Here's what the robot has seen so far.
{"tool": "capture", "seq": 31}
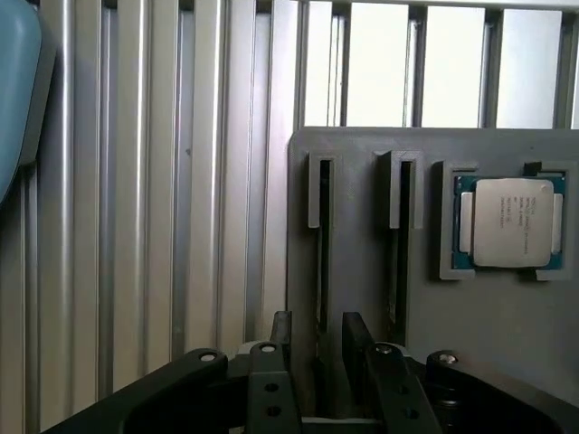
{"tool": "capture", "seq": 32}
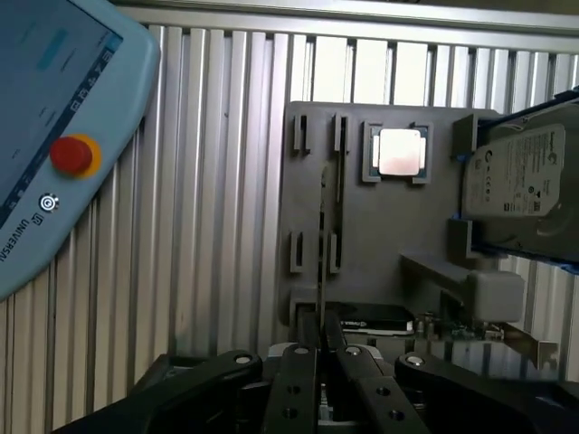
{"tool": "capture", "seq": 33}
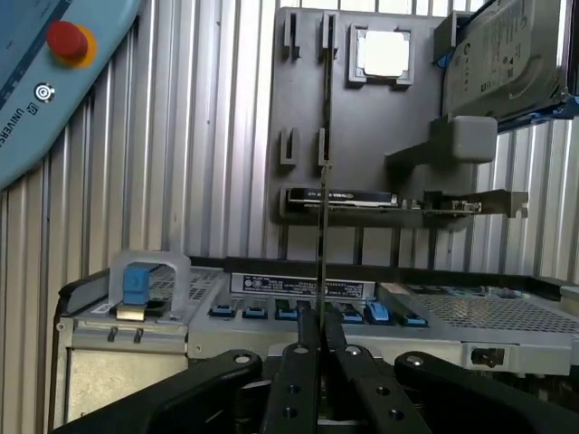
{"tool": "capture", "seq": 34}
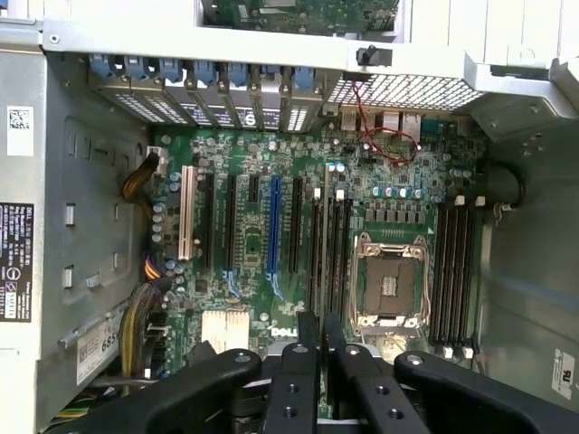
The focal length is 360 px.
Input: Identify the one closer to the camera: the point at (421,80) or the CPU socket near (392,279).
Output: The point at (421,80)
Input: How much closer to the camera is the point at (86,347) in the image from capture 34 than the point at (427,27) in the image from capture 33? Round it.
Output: 11 centimetres
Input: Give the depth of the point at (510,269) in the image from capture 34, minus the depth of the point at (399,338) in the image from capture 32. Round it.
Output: 5 centimetres
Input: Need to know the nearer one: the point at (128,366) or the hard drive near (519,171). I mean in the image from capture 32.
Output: The hard drive near (519,171)
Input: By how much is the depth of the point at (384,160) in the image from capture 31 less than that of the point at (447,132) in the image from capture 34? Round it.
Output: 18 centimetres
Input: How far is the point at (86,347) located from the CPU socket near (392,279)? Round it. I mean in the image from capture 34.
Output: About 27 centimetres
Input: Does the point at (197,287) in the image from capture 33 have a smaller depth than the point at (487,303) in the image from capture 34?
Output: Yes
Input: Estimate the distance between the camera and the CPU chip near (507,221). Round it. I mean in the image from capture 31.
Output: About 17 centimetres
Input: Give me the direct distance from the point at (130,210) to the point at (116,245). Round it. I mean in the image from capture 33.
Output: About 4 centimetres
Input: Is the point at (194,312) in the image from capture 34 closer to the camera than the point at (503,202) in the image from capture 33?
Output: No
